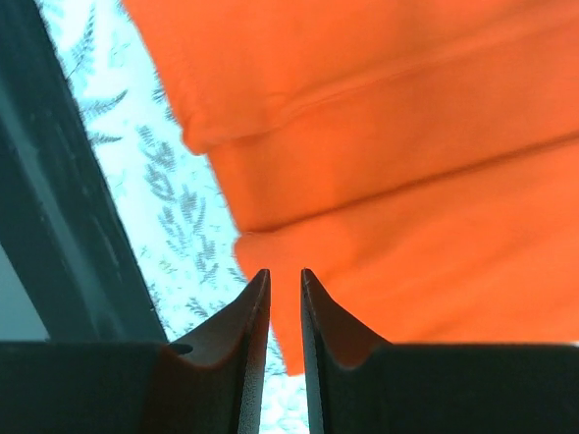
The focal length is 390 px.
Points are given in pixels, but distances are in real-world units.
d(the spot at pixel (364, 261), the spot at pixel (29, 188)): 9.0 inches
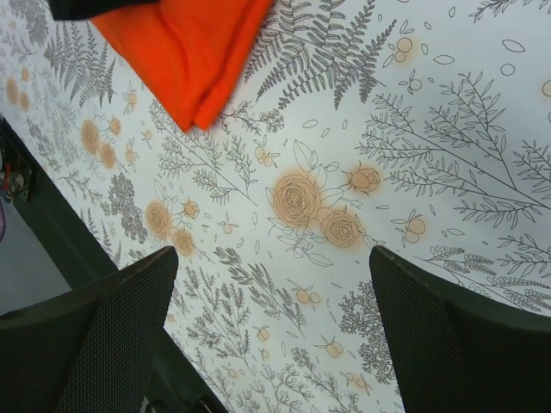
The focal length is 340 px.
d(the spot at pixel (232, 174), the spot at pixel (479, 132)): 7.2 inches
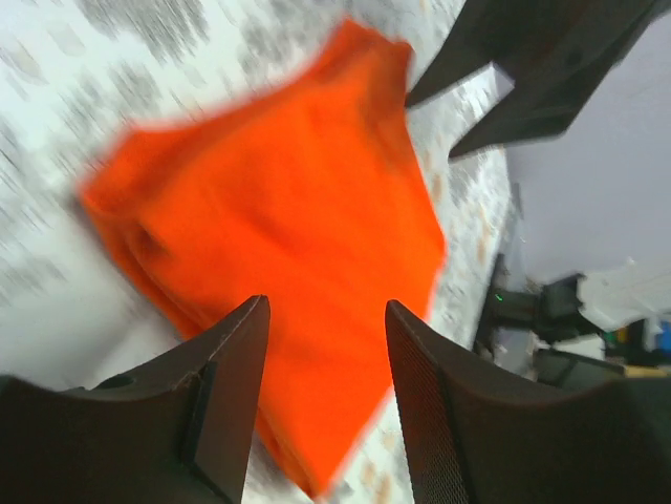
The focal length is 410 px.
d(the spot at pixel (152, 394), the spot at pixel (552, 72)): 9.8 inches
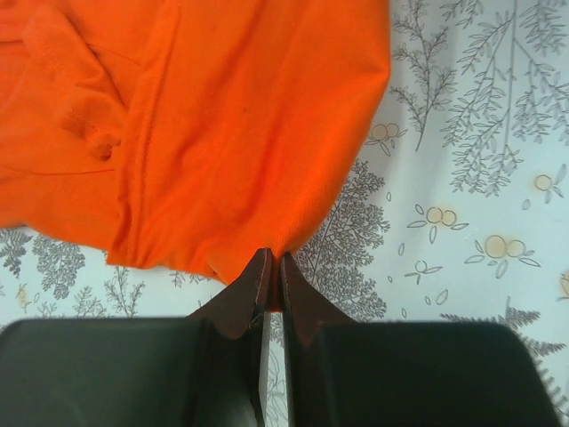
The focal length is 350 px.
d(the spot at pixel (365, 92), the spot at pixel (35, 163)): 10.6 inches
